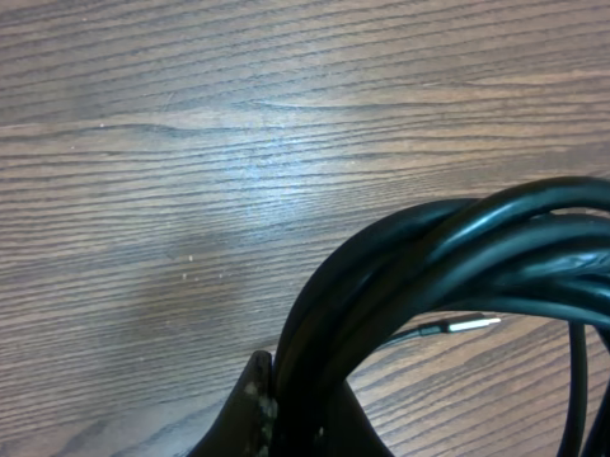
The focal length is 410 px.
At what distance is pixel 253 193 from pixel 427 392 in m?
0.169

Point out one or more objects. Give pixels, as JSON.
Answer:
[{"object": "bunched black cables", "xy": [492, 254]}]

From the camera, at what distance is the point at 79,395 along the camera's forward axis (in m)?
0.222

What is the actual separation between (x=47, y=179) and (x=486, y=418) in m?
0.306

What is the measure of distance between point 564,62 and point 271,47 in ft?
0.684

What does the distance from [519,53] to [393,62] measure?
94 mm

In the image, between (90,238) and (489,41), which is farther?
(489,41)

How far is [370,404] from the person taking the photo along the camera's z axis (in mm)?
257

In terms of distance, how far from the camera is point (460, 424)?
0.886 ft

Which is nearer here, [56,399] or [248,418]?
[248,418]

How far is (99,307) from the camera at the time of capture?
0.738 ft

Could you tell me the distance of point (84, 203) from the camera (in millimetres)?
224

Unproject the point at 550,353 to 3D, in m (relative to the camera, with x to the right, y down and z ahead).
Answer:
(0.170, 0.087, 0.285)

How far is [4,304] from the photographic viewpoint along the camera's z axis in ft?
0.706

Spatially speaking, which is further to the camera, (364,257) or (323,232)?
(323,232)

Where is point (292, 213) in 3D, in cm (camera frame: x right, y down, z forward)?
(-0.7, -0.9, 24.8)

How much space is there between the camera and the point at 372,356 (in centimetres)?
25.8

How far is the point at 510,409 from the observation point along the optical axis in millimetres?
278
